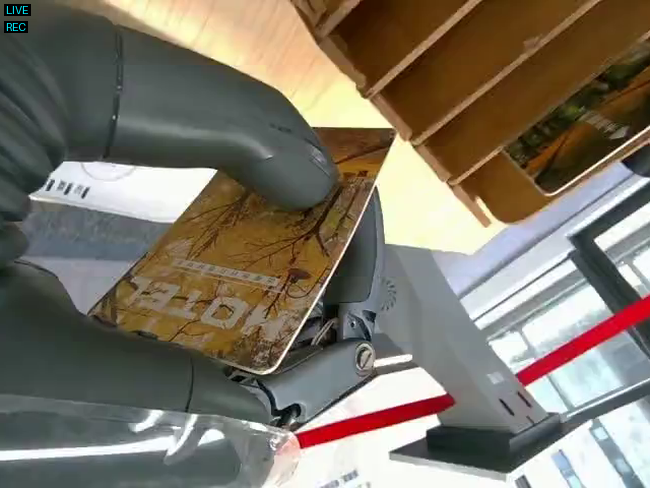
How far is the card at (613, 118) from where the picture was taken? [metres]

~0.13 m.

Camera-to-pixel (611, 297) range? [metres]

~2.67 m.

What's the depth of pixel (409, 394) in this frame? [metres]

~2.93 m.

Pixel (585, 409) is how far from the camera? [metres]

~2.66 m.

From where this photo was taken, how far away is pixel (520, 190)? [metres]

~0.18 m.

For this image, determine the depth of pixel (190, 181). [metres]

~0.25 m.

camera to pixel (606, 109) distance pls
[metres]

~0.14 m.

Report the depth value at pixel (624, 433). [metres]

~2.52 m.

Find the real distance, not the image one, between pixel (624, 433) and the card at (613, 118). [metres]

~3.12 m.

